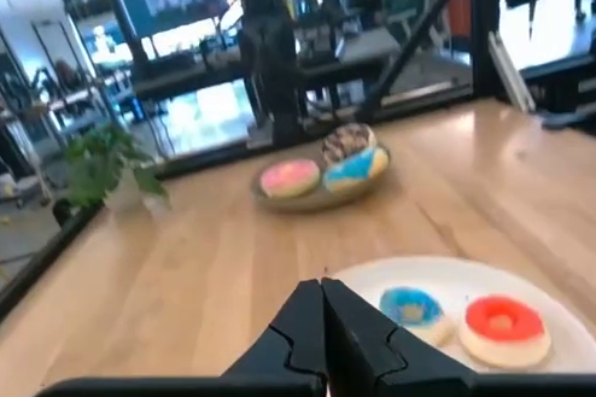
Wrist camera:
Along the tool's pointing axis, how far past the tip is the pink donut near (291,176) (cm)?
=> 40.0 centimetres
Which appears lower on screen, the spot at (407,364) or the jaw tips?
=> the spot at (407,364)
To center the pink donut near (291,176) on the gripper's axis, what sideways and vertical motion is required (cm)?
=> 0.4 centimetres right; 6.3 centimetres down
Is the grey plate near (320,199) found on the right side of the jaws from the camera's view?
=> yes
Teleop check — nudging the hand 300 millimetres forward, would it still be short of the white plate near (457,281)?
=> no
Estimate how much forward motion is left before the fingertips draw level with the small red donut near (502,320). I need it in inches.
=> 4.2 inches
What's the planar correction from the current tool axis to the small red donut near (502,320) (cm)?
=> 12.7 centimetres right; 8.3 centimetres down
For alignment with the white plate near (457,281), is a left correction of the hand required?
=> no
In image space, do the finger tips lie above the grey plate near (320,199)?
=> no
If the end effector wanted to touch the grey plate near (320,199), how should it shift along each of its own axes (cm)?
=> 3.7 centimetres right; 7.9 centimetres down; 35.0 centimetres forward
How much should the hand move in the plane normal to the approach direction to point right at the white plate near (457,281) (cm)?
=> 12.6 centimetres right; 9.0 centimetres down
